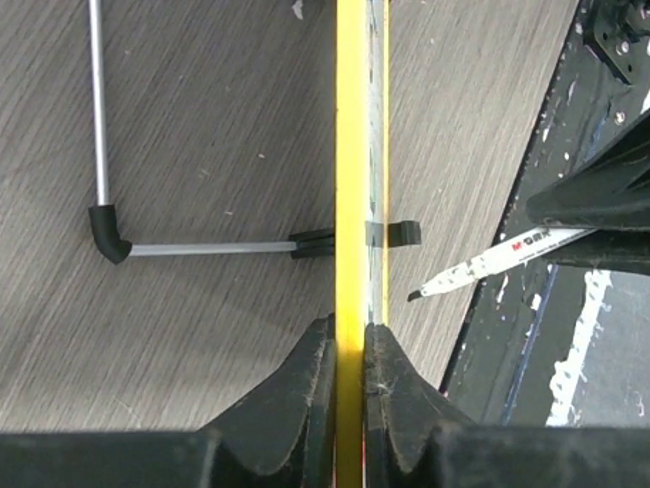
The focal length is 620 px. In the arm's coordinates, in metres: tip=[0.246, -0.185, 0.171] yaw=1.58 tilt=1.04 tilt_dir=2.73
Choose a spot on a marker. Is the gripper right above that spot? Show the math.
Marker: pixel (509, 253)
Spot straight below the gripper: (151, 311)
Offset right in the image ≈ 0.100 m
Offset up in the image ≈ 0.023 m
Image right, in the arm's axes = (cos(yaw), sin(yaw)) = (cos(1.58), sin(1.58)) = (-0.009, 1.000)
Image up, in the arm's axes = (-sin(yaw), cos(yaw)) = (-1.000, -0.009)
Move = offset right × image right + offset up × image up = 0.100 × (-0.009, 1.000) + 0.023 × (-1.000, -0.009) = (-0.024, 0.100) m
Target = tip + move = (0.246, -0.185) + (-0.024, 0.100) = (0.222, -0.085) m
Distance to move = √((-0.024)² + 0.100²) = 0.103 m
Lined up (within 0.02 m)? 0.103 ≥ 0.02, so no
